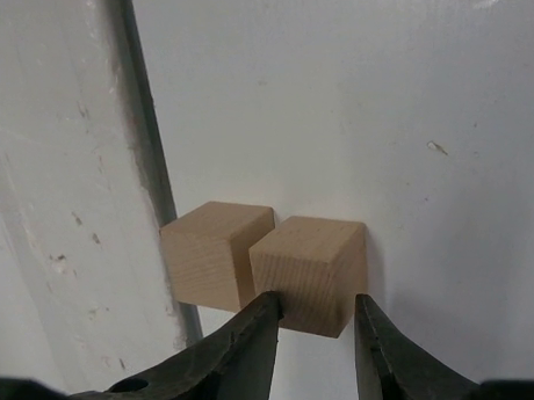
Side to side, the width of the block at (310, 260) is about 3.9 cm.
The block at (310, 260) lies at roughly 14.2 cm from the camera.
